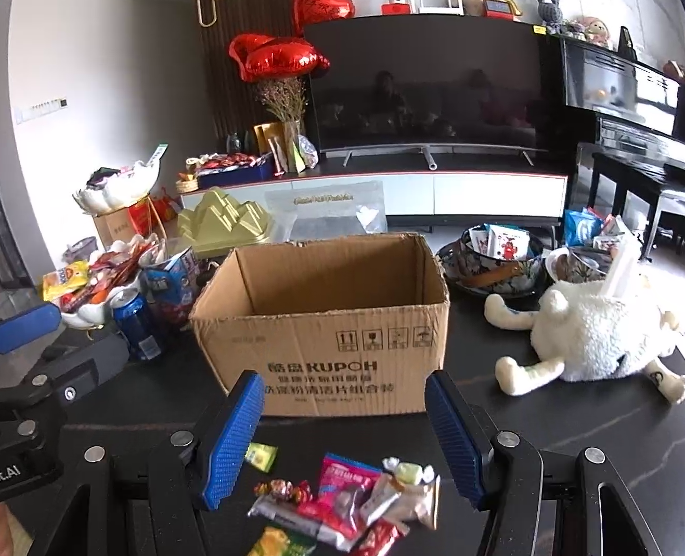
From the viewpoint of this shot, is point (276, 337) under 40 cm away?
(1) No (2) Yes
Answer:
(2)
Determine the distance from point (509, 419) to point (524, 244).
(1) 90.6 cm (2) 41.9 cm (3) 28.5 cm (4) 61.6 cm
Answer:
(3)
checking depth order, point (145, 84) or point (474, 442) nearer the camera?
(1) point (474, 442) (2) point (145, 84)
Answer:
(1)
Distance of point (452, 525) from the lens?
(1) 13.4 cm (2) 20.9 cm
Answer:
(2)
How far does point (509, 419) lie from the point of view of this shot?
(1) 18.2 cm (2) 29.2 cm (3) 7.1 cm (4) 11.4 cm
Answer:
(2)
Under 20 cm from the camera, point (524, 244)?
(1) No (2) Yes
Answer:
(1)
